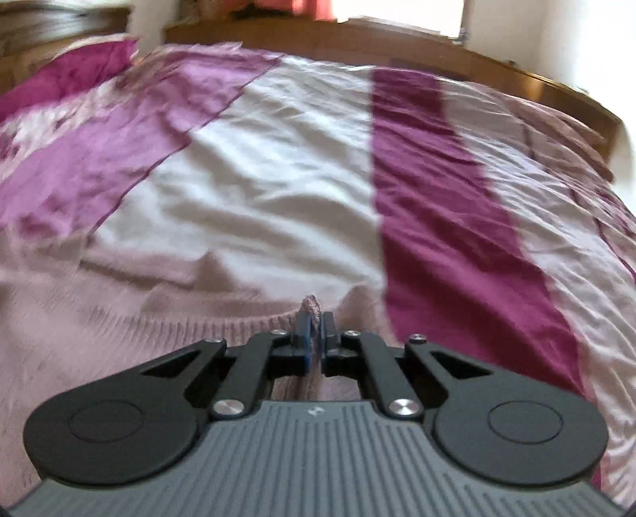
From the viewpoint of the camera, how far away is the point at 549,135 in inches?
22.61

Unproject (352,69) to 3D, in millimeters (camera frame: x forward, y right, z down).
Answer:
(732, 98, -511)

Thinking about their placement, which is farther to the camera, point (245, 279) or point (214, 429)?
point (245, 279)

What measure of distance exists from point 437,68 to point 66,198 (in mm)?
2212

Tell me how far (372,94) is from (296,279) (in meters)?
0.586

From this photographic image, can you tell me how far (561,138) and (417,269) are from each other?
75.8 centimetres

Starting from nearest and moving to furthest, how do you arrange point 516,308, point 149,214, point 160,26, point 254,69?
point 516,308, point 149,214, point 254,69, point 160,26

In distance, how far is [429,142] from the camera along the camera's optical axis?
1.521 feet

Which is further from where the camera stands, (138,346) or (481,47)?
(481,47)

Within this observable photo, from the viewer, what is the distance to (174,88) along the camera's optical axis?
59.9 cm

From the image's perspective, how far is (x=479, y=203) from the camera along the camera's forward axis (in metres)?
0.336

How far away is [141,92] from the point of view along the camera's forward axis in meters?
0.655

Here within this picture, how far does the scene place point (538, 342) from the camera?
0.173m

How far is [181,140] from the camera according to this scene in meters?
0.418

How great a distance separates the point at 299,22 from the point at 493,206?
2001 mm

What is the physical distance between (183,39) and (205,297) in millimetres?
2370

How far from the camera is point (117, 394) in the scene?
52mm

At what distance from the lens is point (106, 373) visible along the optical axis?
14.2 cm

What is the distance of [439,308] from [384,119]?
45.5 centimetres

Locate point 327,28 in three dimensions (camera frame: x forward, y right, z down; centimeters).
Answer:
(162.6, 6.4, -151.5)

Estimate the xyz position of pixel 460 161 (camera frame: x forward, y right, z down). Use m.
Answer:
(0.424, 0.229, -0.141)

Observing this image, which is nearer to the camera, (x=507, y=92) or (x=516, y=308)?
(x=516, y=308)

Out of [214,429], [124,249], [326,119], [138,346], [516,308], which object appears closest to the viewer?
[214,429]
